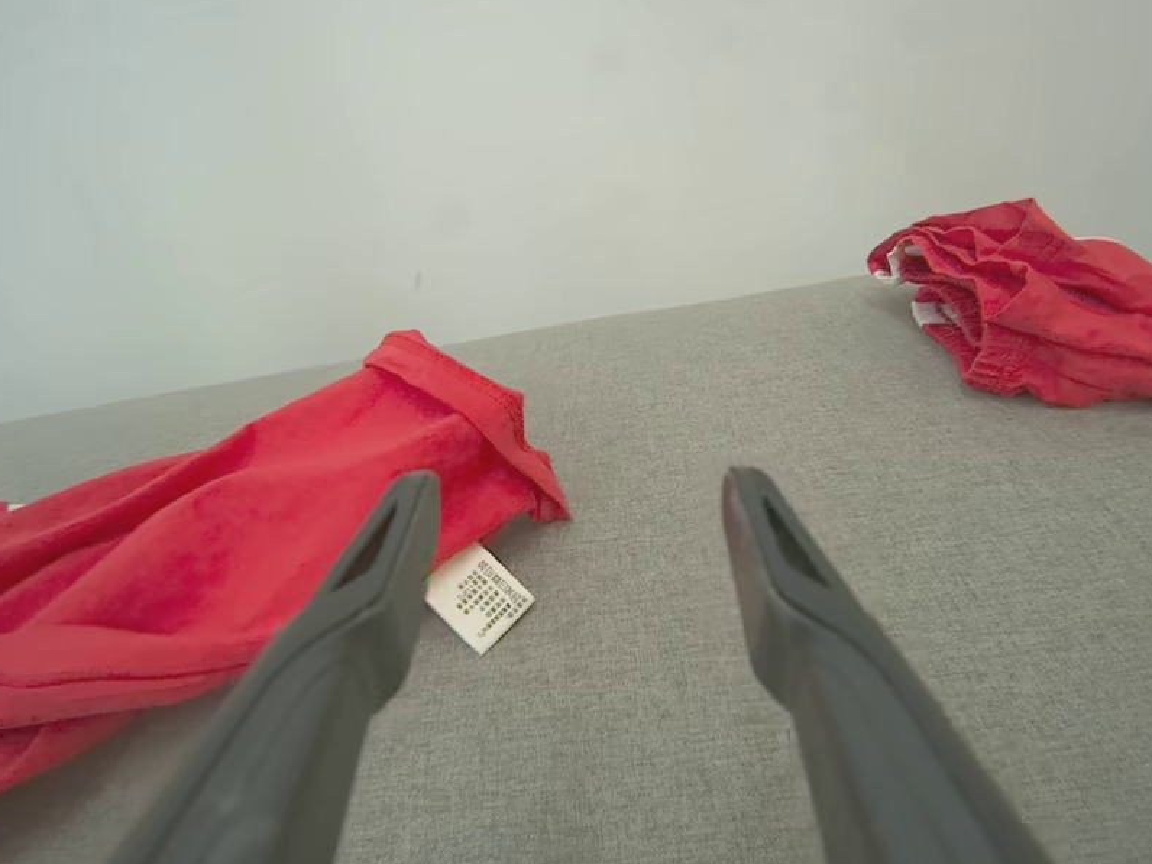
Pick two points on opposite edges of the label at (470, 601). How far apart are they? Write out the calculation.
Actual span ≈ 2.7 cm
Opposite edges: (447, 625), (504, 568)
Span in the image = √((504 − 447)² + (625 − 568)²) = 81 px
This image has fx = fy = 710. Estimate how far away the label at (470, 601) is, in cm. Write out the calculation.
Distance = focal length × actual span / span in the image = 710 × 2.7 / 81 = 23.7 cm
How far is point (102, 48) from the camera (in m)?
0.535
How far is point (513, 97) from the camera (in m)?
0.558
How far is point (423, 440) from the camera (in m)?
0.246
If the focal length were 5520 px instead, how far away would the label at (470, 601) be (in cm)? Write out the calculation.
Distance = focal length × actual span / span in the image = 5520 × 2.7 / 81 = 184.0 cm
